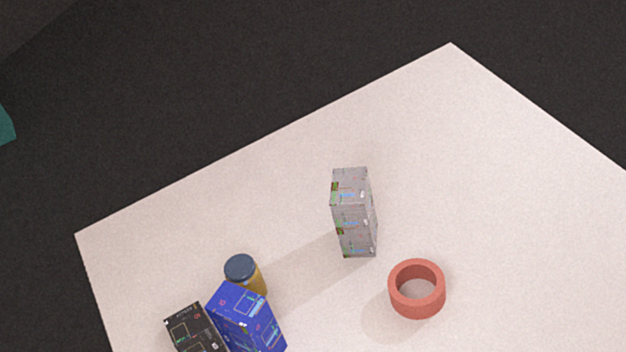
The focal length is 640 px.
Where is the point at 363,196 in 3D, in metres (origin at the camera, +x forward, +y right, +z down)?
(1.180, 0.093, 0.038)

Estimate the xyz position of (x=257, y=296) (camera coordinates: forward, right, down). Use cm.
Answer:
(107.6, -9.3, 20.3)

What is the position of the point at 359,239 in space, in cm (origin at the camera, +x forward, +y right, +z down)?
(125.2, 9.0, 12.4)

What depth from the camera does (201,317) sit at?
111.6 cm

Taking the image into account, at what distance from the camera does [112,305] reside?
1338 mm

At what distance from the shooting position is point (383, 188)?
141.2 cm

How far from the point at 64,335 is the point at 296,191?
1397mm

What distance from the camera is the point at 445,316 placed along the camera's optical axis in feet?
3.845

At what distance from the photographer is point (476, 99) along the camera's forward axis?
5.077ft

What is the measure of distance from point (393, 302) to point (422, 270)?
0.280 feet

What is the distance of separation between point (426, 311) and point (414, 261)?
0.100 metres

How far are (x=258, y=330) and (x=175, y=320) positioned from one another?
0.512 ft

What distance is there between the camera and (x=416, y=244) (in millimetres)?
1293

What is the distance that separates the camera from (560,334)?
1.106m

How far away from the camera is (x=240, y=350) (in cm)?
115.3

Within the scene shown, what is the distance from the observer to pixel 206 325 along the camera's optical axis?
3.622ft

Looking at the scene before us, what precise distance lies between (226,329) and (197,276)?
0.874 ft
